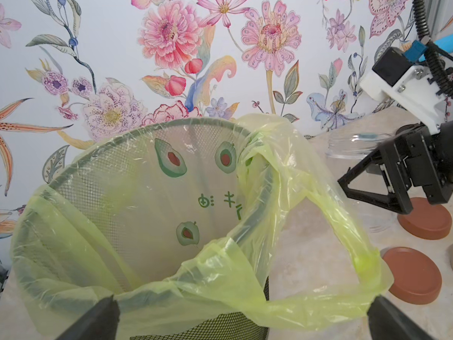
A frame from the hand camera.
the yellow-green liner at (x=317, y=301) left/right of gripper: Right.
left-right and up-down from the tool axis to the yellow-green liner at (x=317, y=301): Right 5.4 cm, down 8.0 cm.
